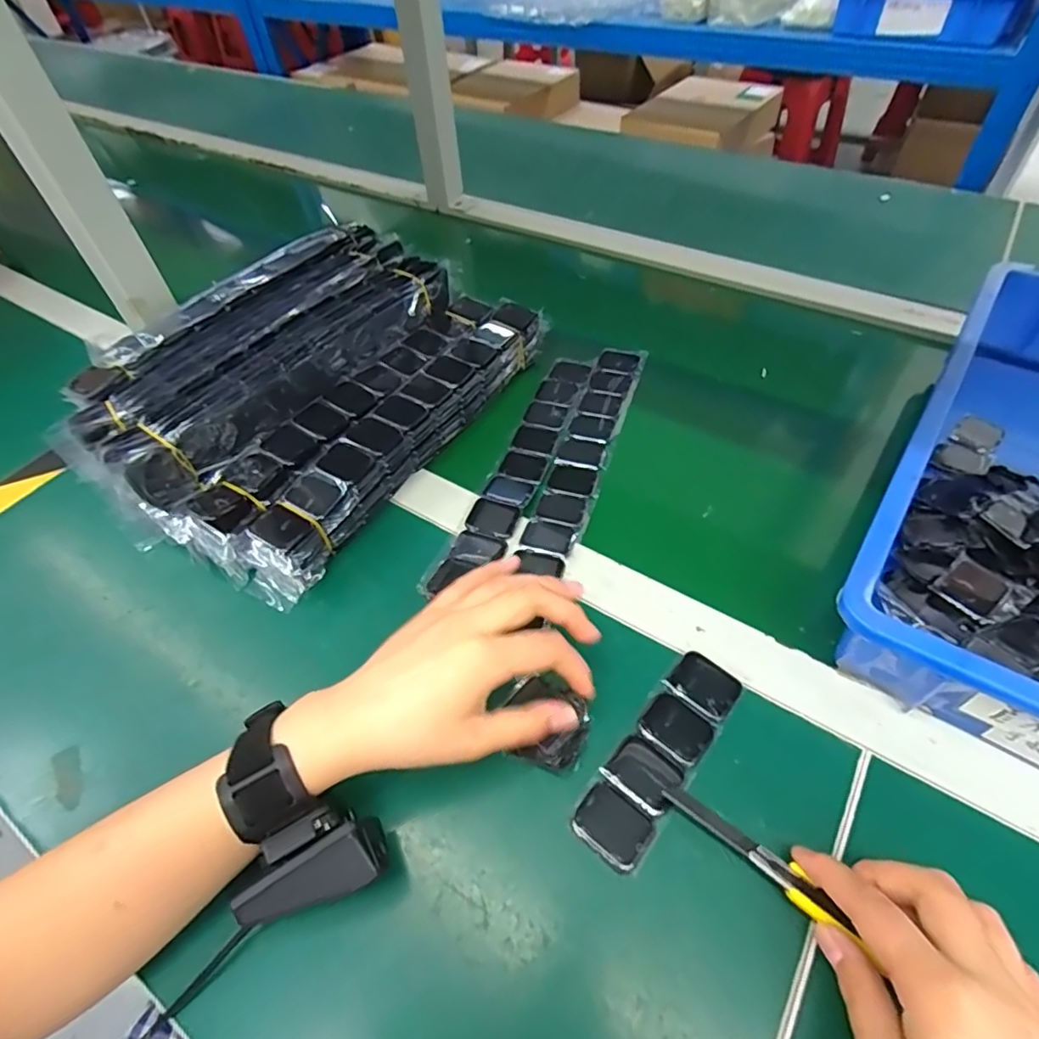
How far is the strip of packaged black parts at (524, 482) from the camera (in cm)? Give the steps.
Endpoints: (570, 360), (435, 595)
True size: about 23.0 cm
Size in the image = sqrt((570 - 435)^2 + (595 - 360)^2) = 271 px
Focal length: about 570 px
Depth = focal length * true size / size in the image = 570 * 23.0 / 271 = 48.4 cm
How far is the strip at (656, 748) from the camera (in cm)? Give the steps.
Endpoints: (713, 662), (597, 852)
True size: about 12.9 cm
Size in the image = sqrt((713 - 597)^2 + (852 - 662)^2) = 223 px
Depth = focal length * true size / size in the image = 570 * 12.9 / 223 = 33.0 cm
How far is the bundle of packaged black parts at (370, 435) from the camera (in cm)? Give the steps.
Endpoints: (201, 557), (541, 319)
True size: about 35.8 cm
Size in the image = sqrt((541 - 201)^2 + (557 - 319)^2) = 415 px
Depth = focal length * true size / size in the image = 570 * 35.8 / 415 = 49.2 cm
